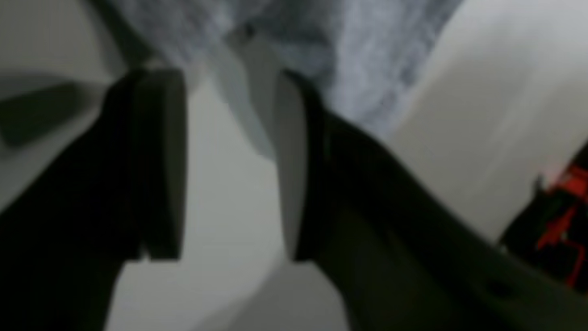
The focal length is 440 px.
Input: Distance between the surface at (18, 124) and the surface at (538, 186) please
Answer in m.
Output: about 0.523m
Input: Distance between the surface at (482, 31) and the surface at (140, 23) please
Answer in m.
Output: about 0.203m
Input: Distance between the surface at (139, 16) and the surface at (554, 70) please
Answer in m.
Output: about 0.356m
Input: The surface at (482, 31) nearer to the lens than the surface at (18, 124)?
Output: nope
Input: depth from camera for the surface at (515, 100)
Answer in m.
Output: about 0.344m
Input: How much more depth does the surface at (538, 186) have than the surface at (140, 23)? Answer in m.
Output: about 0.402m
